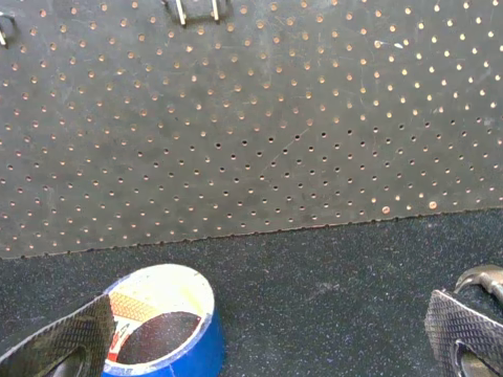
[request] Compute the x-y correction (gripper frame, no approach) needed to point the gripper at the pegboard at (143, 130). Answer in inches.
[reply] Left: 5.0 in / down: 1.1 in
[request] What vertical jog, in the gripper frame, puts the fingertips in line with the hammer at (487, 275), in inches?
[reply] Down: 4.6 in
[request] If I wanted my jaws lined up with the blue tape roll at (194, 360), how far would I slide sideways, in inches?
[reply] Left: 1.9 in
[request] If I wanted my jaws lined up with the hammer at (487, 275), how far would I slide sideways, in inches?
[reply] Right: 6.8 in
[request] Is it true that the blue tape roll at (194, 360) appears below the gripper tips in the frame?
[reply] Yes
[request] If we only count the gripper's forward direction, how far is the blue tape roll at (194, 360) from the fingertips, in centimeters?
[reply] 6.4 cm
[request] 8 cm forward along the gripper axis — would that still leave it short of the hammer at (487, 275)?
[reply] Yes
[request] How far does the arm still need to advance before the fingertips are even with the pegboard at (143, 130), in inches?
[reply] 9.4 in
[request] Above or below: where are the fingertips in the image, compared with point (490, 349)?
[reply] Above
